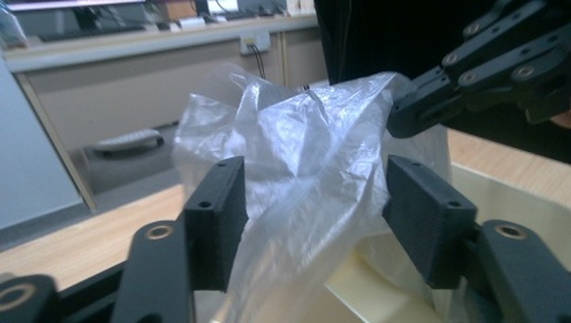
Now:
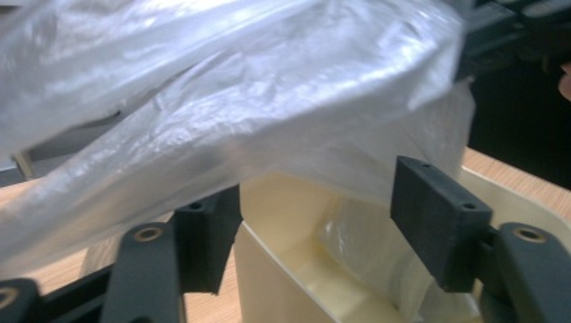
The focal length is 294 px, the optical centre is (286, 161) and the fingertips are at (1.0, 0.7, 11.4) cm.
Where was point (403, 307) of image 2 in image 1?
[437, 308]
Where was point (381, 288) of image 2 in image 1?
[416, 290]
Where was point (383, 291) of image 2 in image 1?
[418, 292]
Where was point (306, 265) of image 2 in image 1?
[349, 272]
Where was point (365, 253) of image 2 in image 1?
[393, 258]
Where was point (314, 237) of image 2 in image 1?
[355, 248]
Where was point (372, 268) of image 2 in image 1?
[401, 271]
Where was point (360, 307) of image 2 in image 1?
[401, 309]
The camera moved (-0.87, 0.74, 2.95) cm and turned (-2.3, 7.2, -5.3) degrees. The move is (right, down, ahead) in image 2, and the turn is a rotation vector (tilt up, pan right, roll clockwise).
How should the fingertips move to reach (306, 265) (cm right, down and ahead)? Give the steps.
Match in image 1: (349, 272)
Lens distortion: small
Corrected for the turn = (349, 272) rotated by (2.3, -7.2, 5.3) degrees = (301, 260)
Parallax in x = 301 - 306 = -5 px, too small to triangulate
Estimated depth: about 32.1 cm
Right of the camera = (x - centre x) * depth / focal length = (306 - 286) * 32.1 / 294 = 2.2 cm
Down from the camera = (y - centre y) * depth / focal length = (265 - 161) * 32.1 / 294 = 11.4 cm
Offset = (right, down, depth) - fingertips = (2.2, 11.4, 32.1) - (1.0, 0.7, 11.4) = (1.2, 10.7, 20.7) cm
Would the fingertips close on that exact spot? no
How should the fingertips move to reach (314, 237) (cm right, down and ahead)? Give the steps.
Match in image 1: (355, 248)
Lens distortion: small
Corrected for the turn = (355, 248) rotated by (2.3, -7.2, 5.3) degrees = (309, 238)
Parallax in x = 309 - 314 = -5 px, too small to triangulate
Estimated depth: about 33.0 cm
Right of the camera = (x - centre x) * depth / focal length = (314 - 286) * 33.0 / 294 = 3.1 cm
Down from the camera = (y - centre y) * depth / focal length = (237 - 161) * 33.0 / 294 = 8.5 cm
Offset = (right, down, depth) - fingertips = (3.1, 8.5, 33.0) - (1.0, 0.7, 11.4) = (2.1, 7.8, 21.6) cm
Would the fingertips close on that exact spot? no
